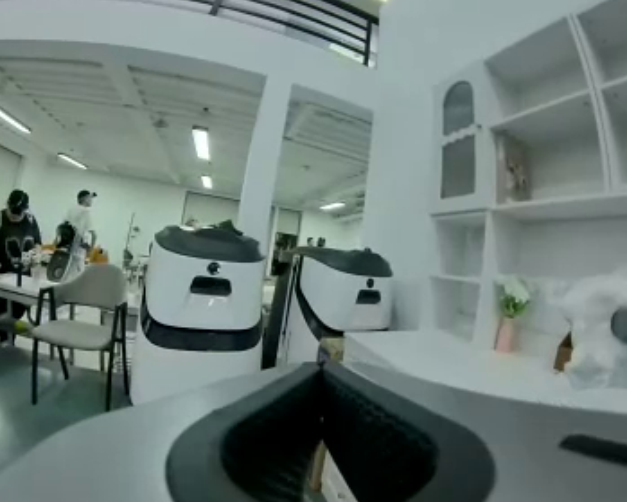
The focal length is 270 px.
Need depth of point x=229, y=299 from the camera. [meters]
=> 1.105
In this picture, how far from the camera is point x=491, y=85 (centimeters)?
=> 86.7
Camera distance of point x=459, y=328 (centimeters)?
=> 112.0
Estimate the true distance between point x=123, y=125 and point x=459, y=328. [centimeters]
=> 442.7
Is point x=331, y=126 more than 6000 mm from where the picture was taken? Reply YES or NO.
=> NO
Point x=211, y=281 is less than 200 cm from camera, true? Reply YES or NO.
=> YES
